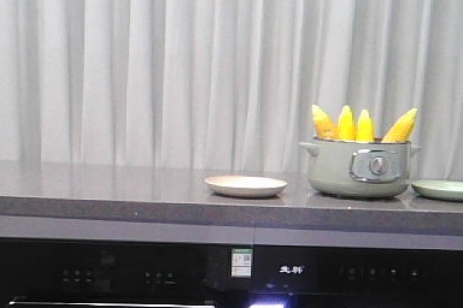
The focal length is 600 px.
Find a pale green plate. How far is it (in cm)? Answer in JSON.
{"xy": [452, 191], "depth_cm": 139.5}
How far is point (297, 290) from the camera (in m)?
1.31
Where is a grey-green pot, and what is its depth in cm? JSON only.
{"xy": [357, 169], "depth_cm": 133.5}
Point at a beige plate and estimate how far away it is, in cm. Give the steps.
Pixel: (244, 187)
Edges: (206, 185), (283, 189)
Size in pixels = √((283 - 206)² + (189 - 185)²) = 77 px
Actual size ≈ 17.5 cm
Distance from the camera = focal length × actual size / size in pixels = 600 × 17.5 / 77 = 136.4 cm
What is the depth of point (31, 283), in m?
1.27
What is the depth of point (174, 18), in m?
1.74
